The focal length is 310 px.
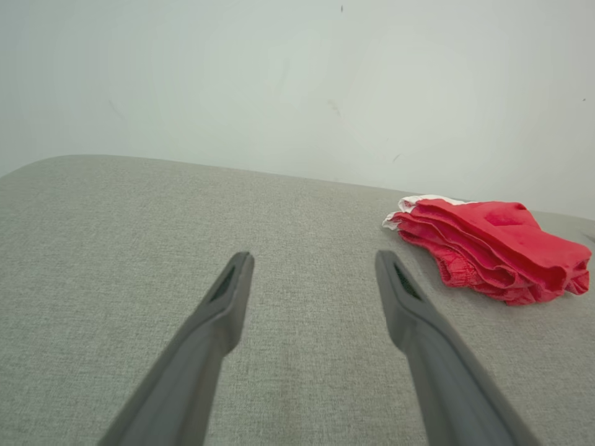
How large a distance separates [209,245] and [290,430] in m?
0.160

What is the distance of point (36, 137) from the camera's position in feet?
2.017

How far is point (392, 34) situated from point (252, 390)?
604 mm

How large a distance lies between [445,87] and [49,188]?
66.6 centimetres

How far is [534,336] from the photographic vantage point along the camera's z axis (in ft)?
0.795

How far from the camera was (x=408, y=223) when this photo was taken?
0.996 feet

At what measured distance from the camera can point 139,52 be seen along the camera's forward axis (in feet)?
1.777

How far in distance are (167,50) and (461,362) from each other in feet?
2.121

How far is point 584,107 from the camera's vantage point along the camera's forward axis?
0.622 m

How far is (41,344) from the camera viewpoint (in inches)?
7.19

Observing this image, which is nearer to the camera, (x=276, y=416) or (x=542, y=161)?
(x=276, y=416)

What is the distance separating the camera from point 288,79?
57.3 centimetres

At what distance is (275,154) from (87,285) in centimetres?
48.1

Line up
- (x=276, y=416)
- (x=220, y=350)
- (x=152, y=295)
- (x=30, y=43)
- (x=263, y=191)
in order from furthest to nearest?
1. (x=30, y=43)
2. (x=263, y=191)
3. (x=152, y=295)
4. (x=276, y=416)
5. (x=220, y=350)

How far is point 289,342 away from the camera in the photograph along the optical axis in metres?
0.206

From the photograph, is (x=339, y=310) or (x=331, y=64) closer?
(x=339, y=310)

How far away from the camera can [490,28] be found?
53.9 cm

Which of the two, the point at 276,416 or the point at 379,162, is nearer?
the point at 276,416

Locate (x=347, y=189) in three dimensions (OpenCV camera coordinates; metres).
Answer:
(0.070, -0.049, 0.433)

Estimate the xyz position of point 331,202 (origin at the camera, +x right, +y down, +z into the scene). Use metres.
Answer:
(0.041, -0.027, 0.383)

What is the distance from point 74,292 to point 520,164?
84.3 centimetres

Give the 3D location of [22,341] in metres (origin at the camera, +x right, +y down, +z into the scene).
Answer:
(-0.166, 0.071, 0.182)

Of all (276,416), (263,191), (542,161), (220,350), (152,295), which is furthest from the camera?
(542,161)
